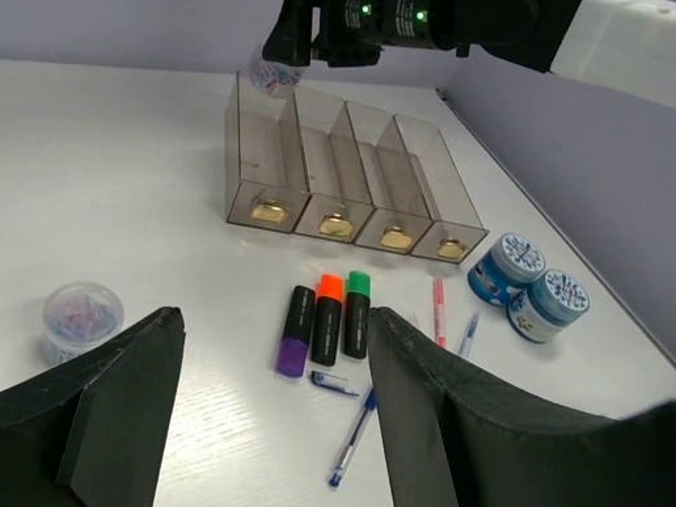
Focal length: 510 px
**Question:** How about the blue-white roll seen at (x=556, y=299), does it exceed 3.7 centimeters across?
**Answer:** yes

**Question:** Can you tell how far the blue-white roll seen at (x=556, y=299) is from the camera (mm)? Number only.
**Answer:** 577

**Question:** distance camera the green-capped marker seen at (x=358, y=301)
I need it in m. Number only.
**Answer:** 0.54

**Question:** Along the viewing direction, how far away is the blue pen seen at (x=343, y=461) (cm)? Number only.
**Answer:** 43

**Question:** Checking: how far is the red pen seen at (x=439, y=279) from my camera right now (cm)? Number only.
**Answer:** 63

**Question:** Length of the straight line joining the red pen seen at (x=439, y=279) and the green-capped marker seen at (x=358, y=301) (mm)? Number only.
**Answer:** 148

